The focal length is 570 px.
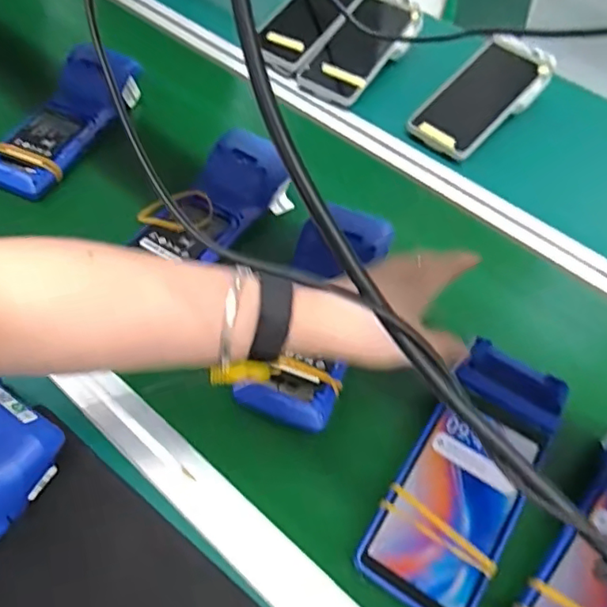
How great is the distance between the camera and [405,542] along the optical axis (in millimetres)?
407

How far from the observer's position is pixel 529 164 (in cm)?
81.8

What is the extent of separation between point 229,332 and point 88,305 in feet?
0.279

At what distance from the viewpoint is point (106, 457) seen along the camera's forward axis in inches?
16.07

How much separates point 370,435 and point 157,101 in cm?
46.2

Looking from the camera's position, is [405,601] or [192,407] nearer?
[405,601]

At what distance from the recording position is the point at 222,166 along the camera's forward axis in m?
0.582

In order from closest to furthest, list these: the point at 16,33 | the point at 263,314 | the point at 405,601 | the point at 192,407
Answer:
the point at 263,314 → the point at 405,601 → the point at 192,407 → the point at 16,33

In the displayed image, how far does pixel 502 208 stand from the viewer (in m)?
0.679

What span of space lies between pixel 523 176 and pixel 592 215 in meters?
0.110

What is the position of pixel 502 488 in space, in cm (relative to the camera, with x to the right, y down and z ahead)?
(13.8, 13.3, 43.0)

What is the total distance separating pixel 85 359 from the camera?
0.319m

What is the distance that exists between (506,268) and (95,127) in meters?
0.474

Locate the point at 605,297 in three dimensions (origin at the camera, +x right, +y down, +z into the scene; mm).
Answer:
(300, -4, 637)

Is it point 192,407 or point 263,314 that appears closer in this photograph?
point 263,314

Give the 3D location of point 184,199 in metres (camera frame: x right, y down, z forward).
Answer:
(-0.123, -0.106, 0.569)

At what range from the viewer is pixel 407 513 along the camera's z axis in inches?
16.38

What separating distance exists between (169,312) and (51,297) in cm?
6.6

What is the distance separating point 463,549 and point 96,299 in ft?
0.982

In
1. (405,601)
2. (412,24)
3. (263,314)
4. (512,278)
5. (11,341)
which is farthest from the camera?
(412,24)

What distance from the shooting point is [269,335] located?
0.338 meters

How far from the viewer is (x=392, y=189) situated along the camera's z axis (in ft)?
2.325
